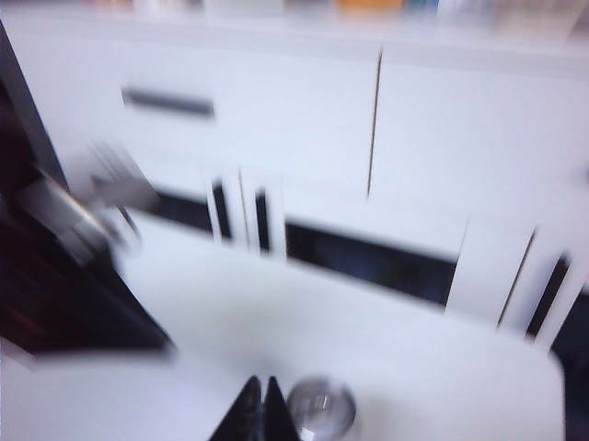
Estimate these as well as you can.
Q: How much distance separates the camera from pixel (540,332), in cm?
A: 54.8 centimeters.
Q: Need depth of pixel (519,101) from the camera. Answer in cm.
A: 41.9 centimeters.
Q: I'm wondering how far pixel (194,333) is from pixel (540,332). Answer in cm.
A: 44.5 centimeters.
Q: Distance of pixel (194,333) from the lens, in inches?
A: 20.4 inches.
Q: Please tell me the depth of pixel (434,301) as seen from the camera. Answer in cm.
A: 61.5 centimeters.
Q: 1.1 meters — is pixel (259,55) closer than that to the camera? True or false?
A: True.
